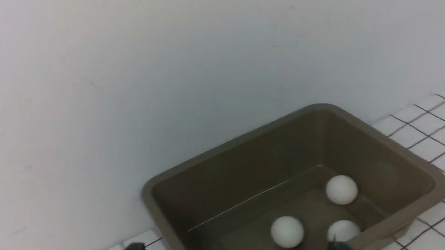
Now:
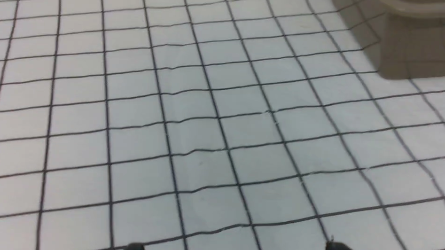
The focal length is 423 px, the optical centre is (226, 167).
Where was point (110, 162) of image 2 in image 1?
out of view
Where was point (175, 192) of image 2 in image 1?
out of view
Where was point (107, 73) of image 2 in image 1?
out of view
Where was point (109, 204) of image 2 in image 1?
out of view
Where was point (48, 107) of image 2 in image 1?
out of view
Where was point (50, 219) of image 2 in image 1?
out of view
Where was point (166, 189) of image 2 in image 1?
out of view
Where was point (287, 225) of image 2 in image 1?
out of view
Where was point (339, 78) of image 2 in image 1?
out of view
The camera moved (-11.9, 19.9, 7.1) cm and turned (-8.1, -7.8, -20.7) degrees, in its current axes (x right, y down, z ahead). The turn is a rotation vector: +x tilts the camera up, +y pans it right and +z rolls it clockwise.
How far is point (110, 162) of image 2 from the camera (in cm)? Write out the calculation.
Match in image 1: out of view, so can't triangulate
Depth by eye: about 31.8 cm
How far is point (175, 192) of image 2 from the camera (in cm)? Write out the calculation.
Match in image 1: out of view, so can't triangulate
Depth by eye: about 30.1 cm
